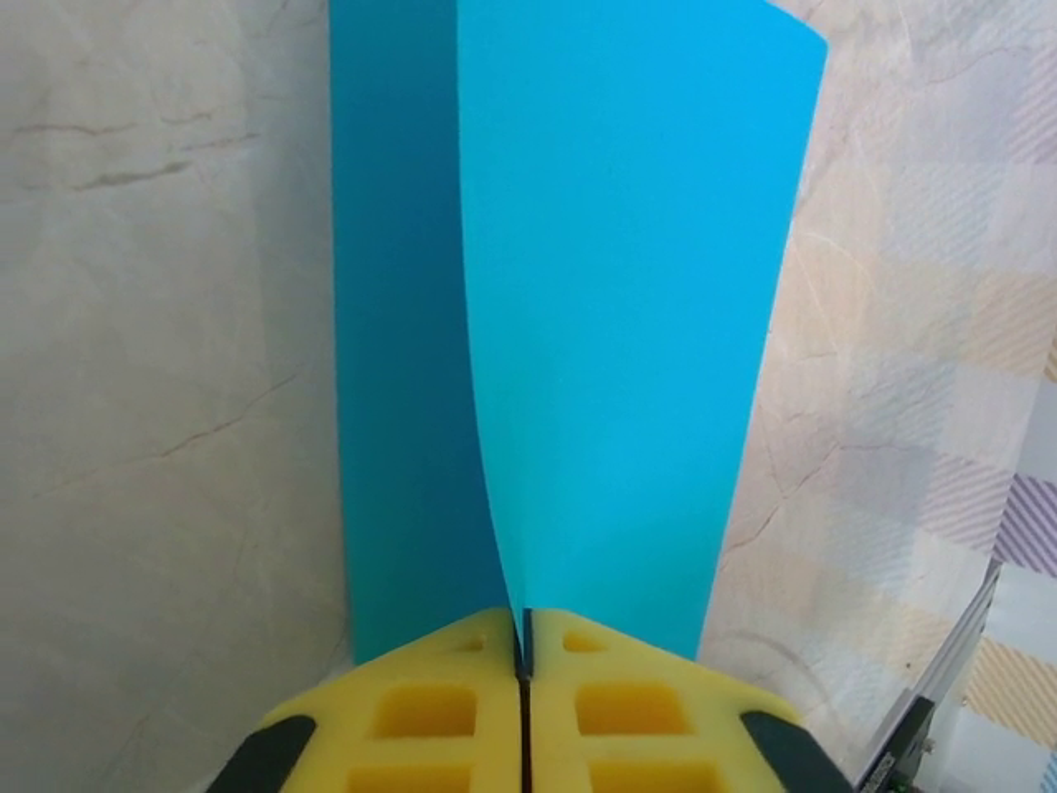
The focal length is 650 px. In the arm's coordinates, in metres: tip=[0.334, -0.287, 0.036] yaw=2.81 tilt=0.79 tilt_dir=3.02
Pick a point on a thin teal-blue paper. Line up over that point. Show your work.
Thin teal-blue paper: at (633, 132)
Spot straight below the gripper: (451, 596)
Gap right in the image ≈ 0.029 m
Gap up in the image ≈ 0.070 m
Image right, in the arm's axes = (cos(yaw), sin(yaw)) = (cos(2.81), sin(2.81)) = (-0.946, 0.326)
Image up, in the arm's axes = (-sin(yaw), cos(yaw)) = (-0.326, -0.946)
Move = gap right × image right + gap up × image up = 0.029 × (-0.946, 0.326) + 0.070 × (-0.326, -0.946) = (-0.050, -0.057) m
New position = tip + move = (0.334, -0.287) + (-0.050, -0.057) = (0.284, -0.344) m
Length of the move = √((-0.050)² + (-0.057)²) = 0.076 m
Lined up before moving (within 0.02 m)? 0.076 ≥ 0.02, so no
